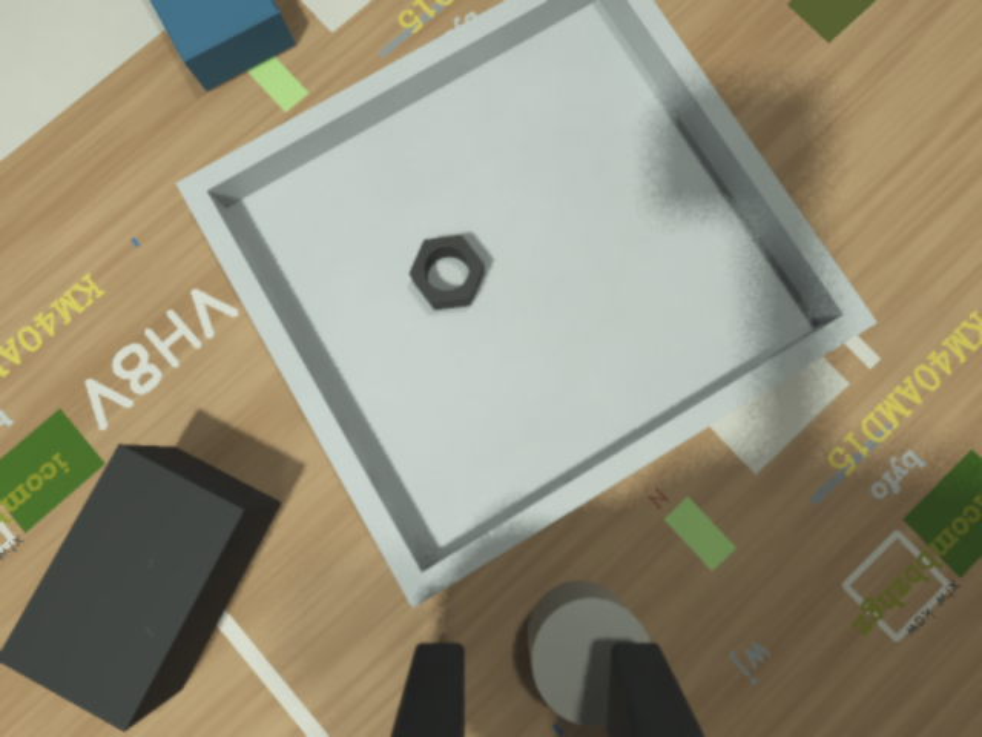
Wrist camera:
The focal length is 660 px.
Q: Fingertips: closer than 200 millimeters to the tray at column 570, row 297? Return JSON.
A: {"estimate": true}
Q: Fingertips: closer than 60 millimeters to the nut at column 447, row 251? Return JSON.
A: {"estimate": false}
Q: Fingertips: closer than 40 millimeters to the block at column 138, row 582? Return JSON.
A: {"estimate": false}
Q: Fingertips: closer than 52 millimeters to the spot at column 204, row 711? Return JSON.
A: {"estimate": false}
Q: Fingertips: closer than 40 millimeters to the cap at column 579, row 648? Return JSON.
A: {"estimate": true}
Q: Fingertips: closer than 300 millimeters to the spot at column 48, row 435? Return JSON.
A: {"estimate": true}
